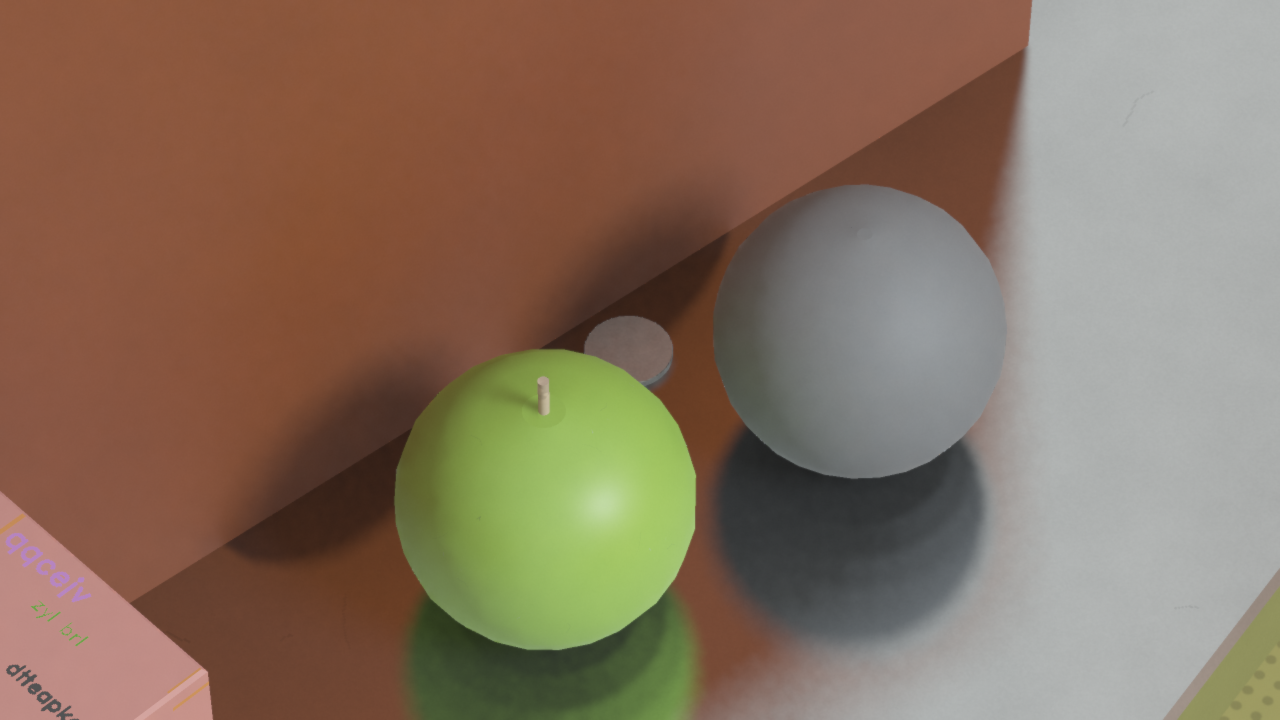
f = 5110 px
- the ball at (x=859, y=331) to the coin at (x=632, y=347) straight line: 8.7 centimeters.
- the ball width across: 6.6 centimeters.
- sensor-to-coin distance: 119.7 centimeters.
